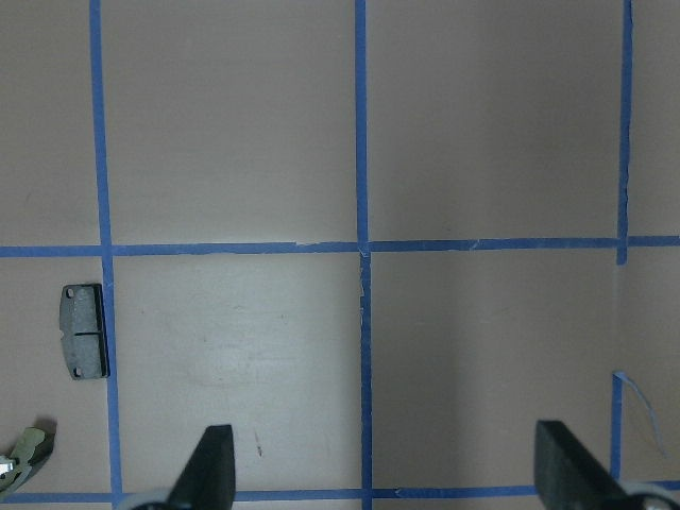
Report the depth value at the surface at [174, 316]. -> 464 mm
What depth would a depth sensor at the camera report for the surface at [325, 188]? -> 457 mm
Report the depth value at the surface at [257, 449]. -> 474 mm
